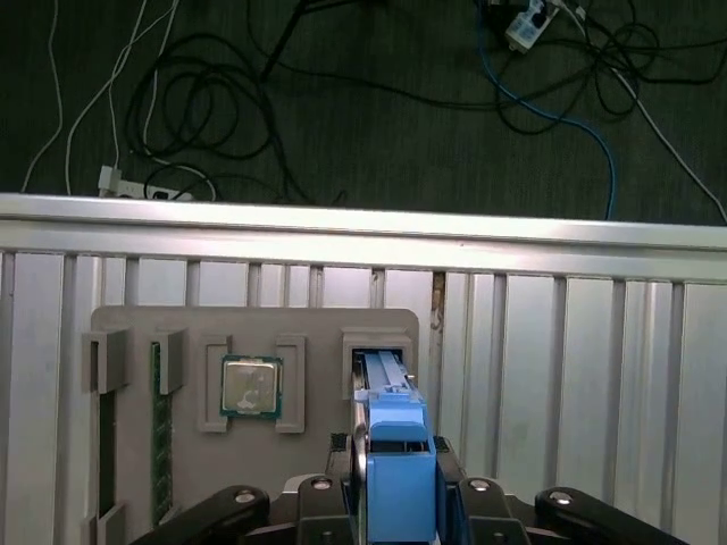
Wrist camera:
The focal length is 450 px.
Comparing how far pixel column 694, row 320 and the disk at column 393, row 447 are from the camera, the farther is pixel column 694, row 320.
The distance between the lens and the processor chip at column 249, row 386 is 0.270 m.
The distance from the camera to pixel column 446, row 178 minus the distance to pixel column 385, row 320 comes out to 0.854 m.
Measured from the camera, pixel column 36, row 324 is 0.289 m away.
Seen from the camera, the grey parts holder at column 306, row 323 lies at a depth of 0.281 m.
Pixel column 708, row 292 lies at roughly 0.297 m from the camera.
The distance from the camera to pixel column 615, row 407 comes out to 0.296 m.
The estimated depth of pixel column 476, row 442 from the camera is 0.295 m.
